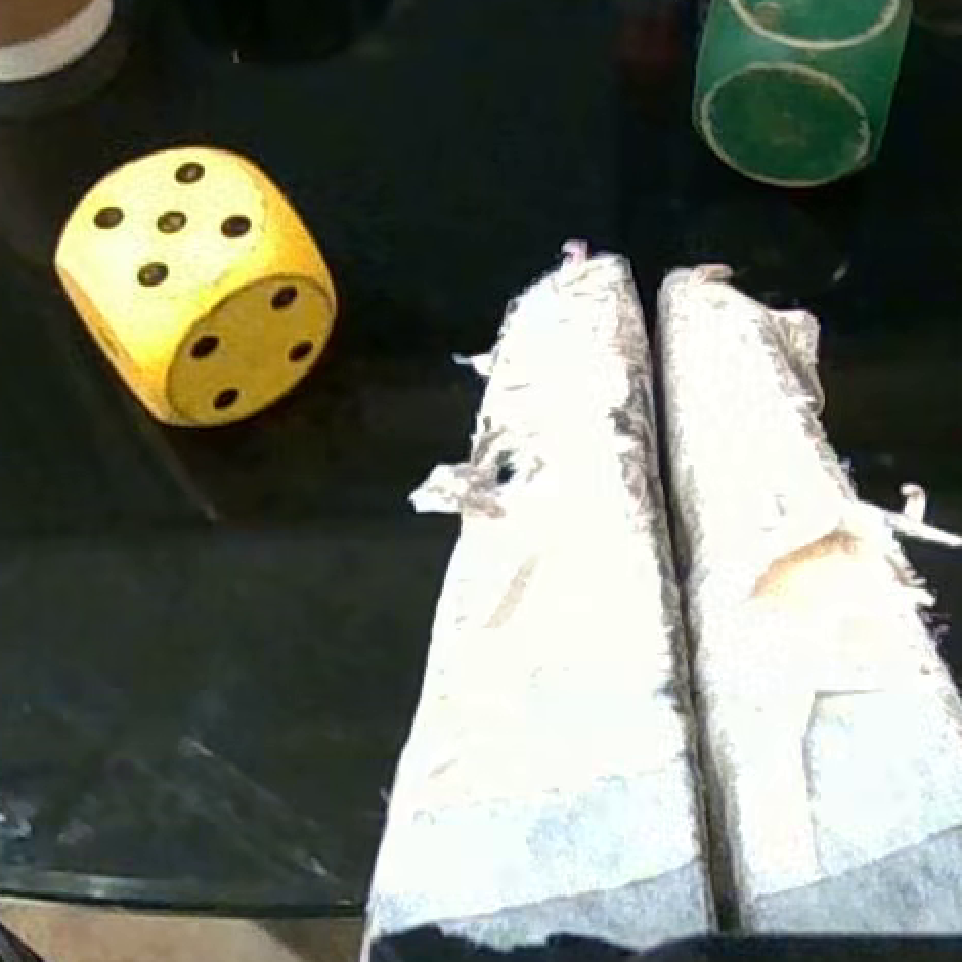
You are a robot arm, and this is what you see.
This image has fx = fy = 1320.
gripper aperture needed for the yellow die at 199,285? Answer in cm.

5.5 centimeters

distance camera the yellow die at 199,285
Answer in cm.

29.3 centimeters

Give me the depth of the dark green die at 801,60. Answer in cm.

33.1 centimeters

